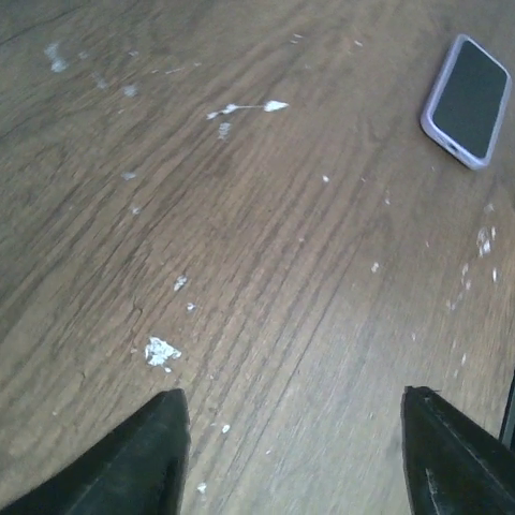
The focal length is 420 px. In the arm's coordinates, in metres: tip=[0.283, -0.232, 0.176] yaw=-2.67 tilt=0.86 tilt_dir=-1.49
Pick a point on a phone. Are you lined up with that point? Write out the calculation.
Phone: at (462, 115)
Where the gripper would land, going straight down: (178, 413)
Error right in the picture: about 0.247 m
Error up in the picture: about 0.268 m
Picture right, in the arm's axes = (cos(yaw), sin(yaw)) = (cos(-2.67), sin(-2.67)) = (-0.891, -0.454)
Picture up, in the arm's axes = (-sin(yaw), cos(yaw)) = (0.454, -0.891)
Move = error right * picture right + error up * picture up = 0.247 * (-0.891, -0.454) + 0.268 * (0.454, -0.891) = (-0.098, -0.351) m
Target = tip + move = (0.283, -0.232) + (-0.098, -0.351) = (0.185, -0.583) m
Length of the move = sqrt((-0.098)^2 + (-0.351)^2) = 0.364 m
Lined up (within 0.02 m)? 0.364 >= 0.02, so no
